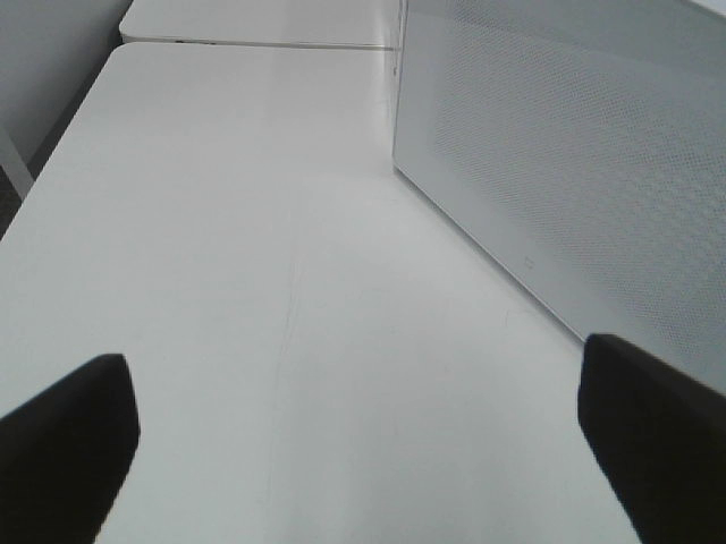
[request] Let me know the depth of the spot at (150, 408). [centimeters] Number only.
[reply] 37.8
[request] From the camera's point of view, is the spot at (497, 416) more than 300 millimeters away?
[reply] Yes.
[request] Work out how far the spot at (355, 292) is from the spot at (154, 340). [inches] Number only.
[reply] 6.1
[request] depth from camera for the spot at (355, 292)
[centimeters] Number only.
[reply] 44.5
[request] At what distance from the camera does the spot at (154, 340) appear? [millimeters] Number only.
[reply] 414
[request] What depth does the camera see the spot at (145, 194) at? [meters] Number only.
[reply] 0.522
